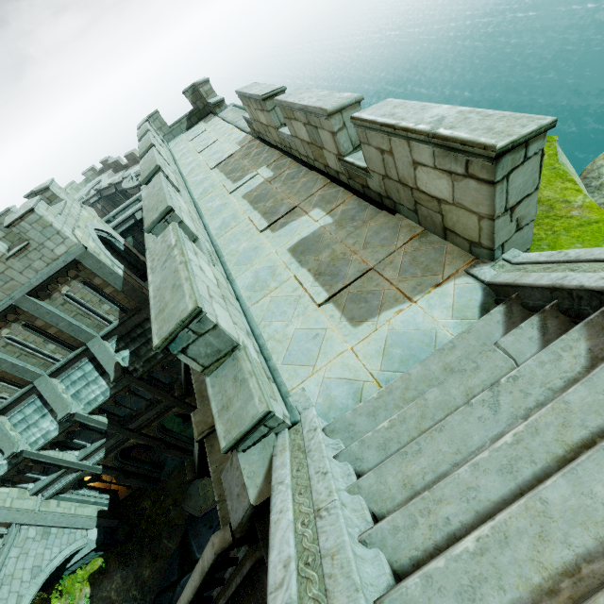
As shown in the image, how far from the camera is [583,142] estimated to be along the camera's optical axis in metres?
40.5

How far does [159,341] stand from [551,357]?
3.25 m

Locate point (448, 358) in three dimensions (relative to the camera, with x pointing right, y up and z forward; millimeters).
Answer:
(1357, -519, 2793)

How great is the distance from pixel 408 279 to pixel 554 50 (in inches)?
3628

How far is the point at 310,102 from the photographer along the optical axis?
511 cm

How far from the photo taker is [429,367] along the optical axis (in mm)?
2820

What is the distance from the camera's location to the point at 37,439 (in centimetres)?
1545

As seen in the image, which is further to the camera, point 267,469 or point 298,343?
point 298,343

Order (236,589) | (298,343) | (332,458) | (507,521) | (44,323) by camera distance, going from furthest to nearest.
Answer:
(44,323) → (236,589) → (298,343) → (332,458) → (507,521)

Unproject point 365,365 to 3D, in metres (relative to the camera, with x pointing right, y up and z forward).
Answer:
(0.70, -0.70, 3.32)

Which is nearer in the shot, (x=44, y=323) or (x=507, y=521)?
(x=507, y=521)

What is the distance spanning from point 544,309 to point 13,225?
15473 millimetres

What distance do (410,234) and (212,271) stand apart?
297 cm

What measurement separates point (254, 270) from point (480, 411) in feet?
13.3

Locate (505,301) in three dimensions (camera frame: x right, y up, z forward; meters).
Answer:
(1.95, 0.00, 2.89)

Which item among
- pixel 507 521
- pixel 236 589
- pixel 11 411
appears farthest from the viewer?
pixel 11 411

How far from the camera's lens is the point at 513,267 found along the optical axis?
126 inches

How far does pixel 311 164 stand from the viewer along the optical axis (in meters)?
6.72

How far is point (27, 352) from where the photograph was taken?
14.1 metres

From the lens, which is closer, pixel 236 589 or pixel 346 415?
pixel 346 415

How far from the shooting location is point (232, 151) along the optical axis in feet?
32.6

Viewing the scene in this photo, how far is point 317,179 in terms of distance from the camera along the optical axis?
6.28 metres

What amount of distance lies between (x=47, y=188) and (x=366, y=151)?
49.4 feet
